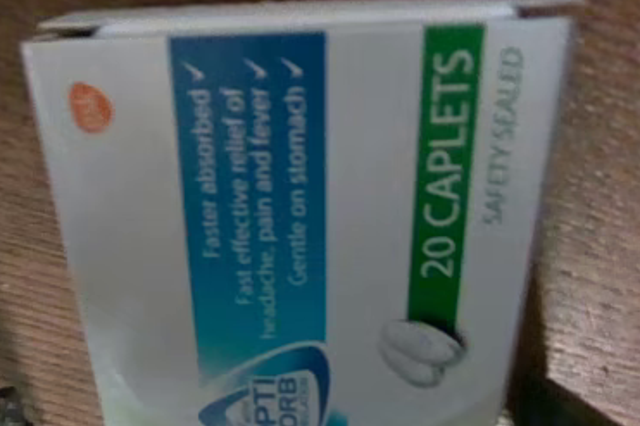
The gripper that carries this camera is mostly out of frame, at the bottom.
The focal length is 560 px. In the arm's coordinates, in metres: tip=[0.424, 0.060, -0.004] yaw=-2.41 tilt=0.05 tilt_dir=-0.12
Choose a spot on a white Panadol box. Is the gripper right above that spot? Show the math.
White Panadol box: at (297, 144)
Spot straight below the gripper: (248, 399)
Error right in the image ≈ 0.006 m
Error up in the image ≈ 0.054 m
Image right, in the arm's axes = (cos(yaw), sin(yaw)) = (cos(-2.41), sin(-2.41)) = (-0.744, -0.668)
Image up, in the arm's axes = (-sin(yaw), cos(yaw)) = (0.668, -0.744)
Move = error right × image right + error up × image up = 0.006 × (-0.744, -0.668) + 0.054 × (0.668, -0.744) = (0.032, -0.044) m
Goal = tip + move = (0.424, 0.060) + (0.032, -0.044) = (0.456, 0.016) m
Distance to move = √(0.032² + (-0.044)²) = 0.054 m
Lined up (within 0.02 m)? 0.054 ≥ 0.02, so no
